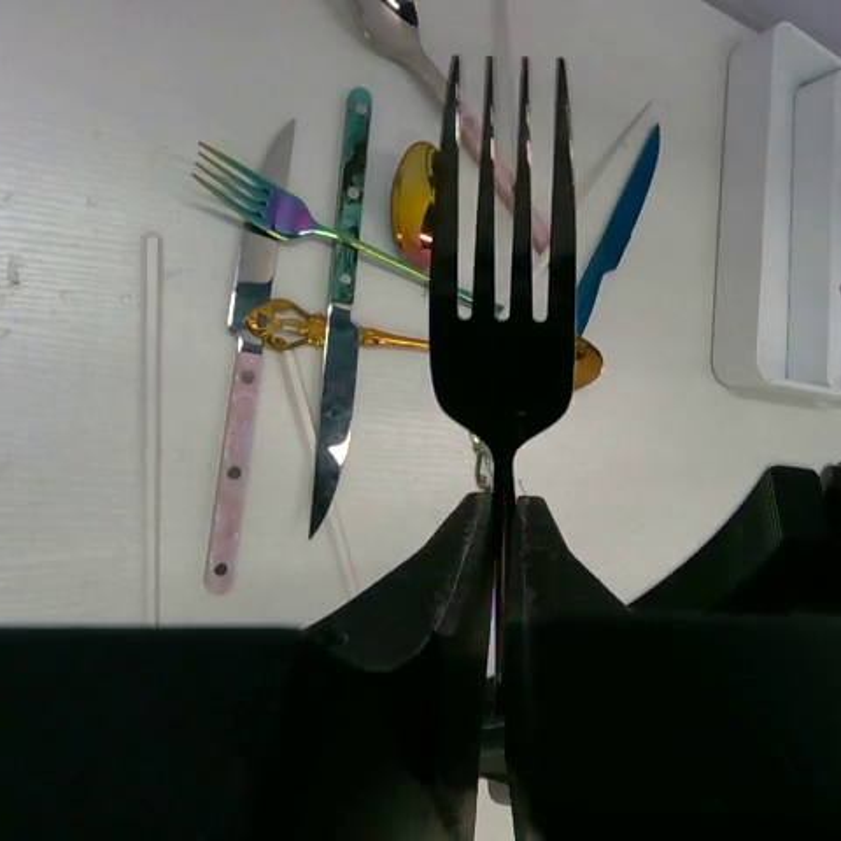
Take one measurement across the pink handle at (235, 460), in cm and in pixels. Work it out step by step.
Actual size: about 11.6 cm
Opposite edges: (217, 594), (250, 353)
Size in pixels = sqrt((250 - 217)^2 + (594 - 353)^2) = 243 px
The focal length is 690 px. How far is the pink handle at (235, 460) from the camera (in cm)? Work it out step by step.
Depth = focal length * actual size / size in pixels = 690 * 11.6 / 243 = 32.9 cm
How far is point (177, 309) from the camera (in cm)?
31.5
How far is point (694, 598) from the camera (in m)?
0.157
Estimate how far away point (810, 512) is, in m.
0.140
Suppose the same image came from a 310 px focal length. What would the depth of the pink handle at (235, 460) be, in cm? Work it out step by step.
Depth = focal length * actual size / size in pixels = 310 * 11.6 / 243 = 14.8 cm
